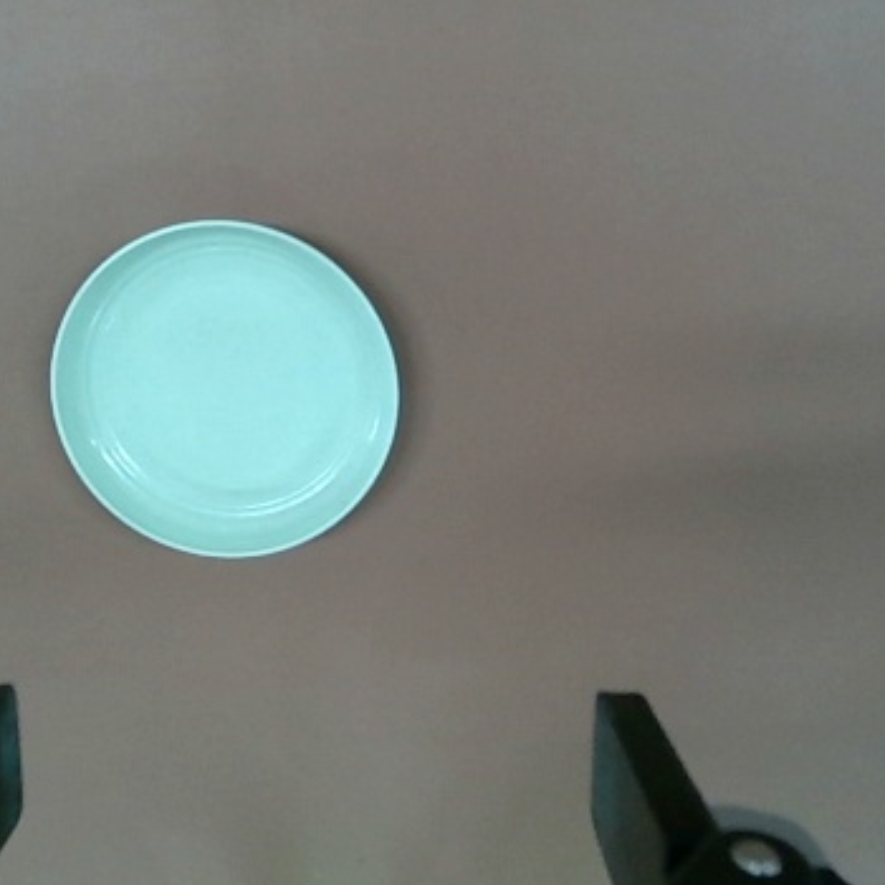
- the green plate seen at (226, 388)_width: 20 cm
